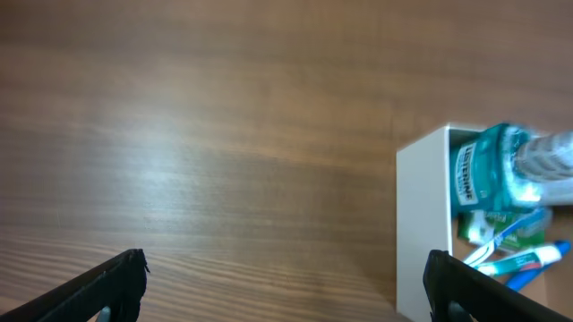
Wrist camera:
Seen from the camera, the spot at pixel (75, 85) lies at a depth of 351 mm.
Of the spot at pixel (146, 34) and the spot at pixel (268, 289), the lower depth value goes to the spot at pixel (268, 289).
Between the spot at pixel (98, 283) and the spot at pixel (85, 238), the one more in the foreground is the spot at pixel (98, 283).
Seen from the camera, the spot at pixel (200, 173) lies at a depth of 338 mm.
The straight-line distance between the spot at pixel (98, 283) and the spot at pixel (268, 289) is 268 mm.
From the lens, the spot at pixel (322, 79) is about 378 mm away.
